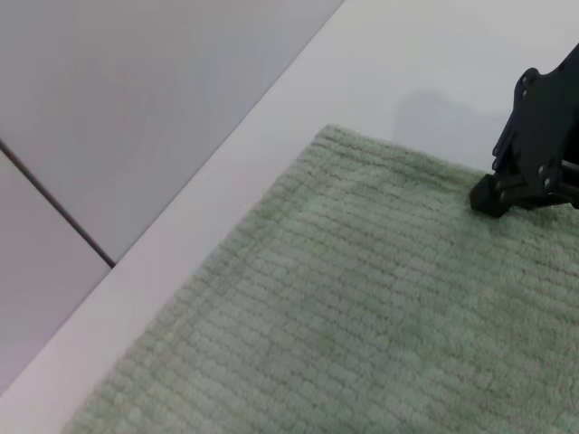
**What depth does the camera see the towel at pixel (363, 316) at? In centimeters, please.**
roughly 31.8 cm

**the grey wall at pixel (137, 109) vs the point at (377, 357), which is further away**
the grey wall at pixel (137, 109)

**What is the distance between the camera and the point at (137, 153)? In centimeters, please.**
roughly 38.2 cm

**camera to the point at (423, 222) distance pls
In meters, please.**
roughly 0.346 m

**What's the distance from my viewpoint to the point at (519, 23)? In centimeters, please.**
roughly 44.0 cm

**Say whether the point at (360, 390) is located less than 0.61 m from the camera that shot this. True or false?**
true

